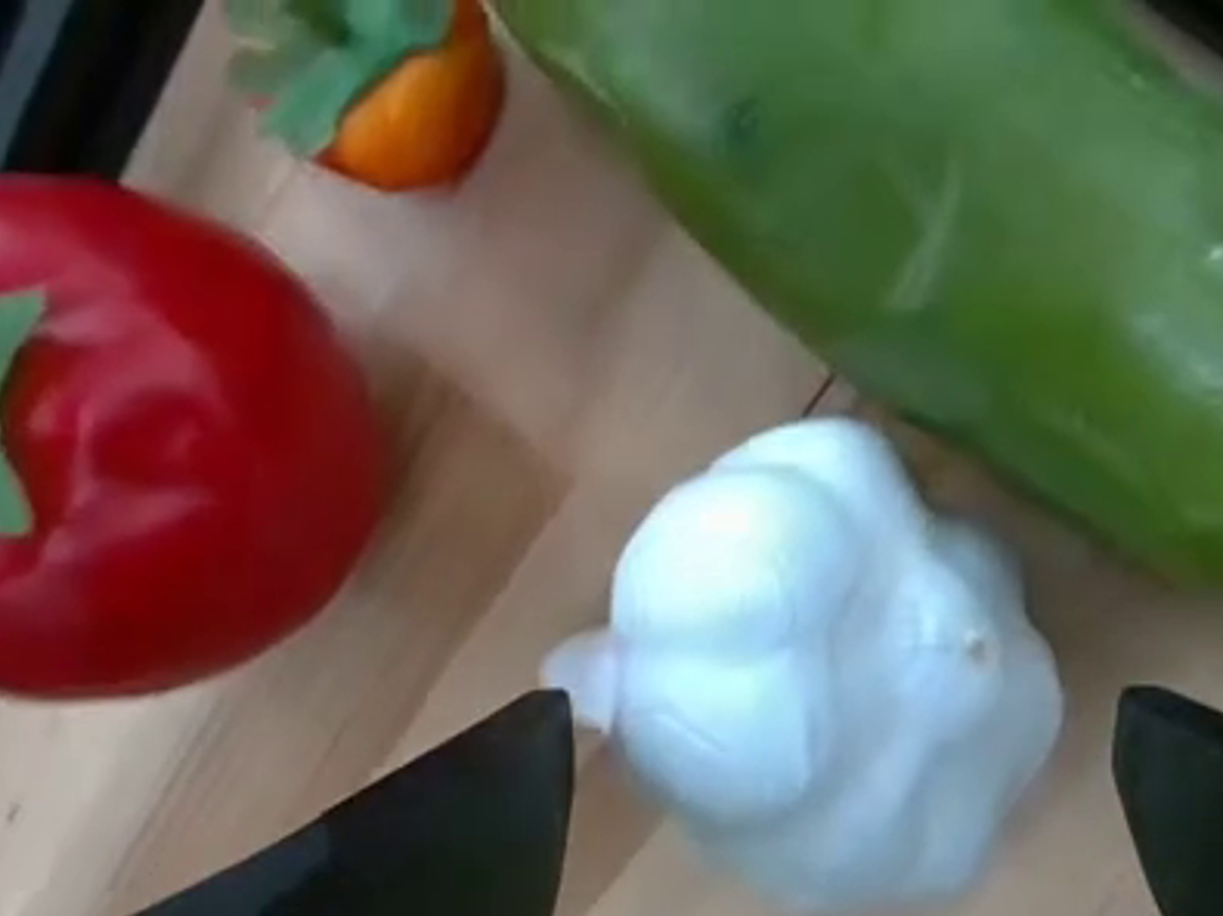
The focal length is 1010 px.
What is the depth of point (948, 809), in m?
0.127
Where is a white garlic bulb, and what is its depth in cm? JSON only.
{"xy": [828, 673], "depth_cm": 11.8}
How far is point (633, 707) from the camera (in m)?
0.118
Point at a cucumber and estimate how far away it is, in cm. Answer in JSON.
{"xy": [1122, 283], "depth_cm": 10.8}
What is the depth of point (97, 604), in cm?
11.9
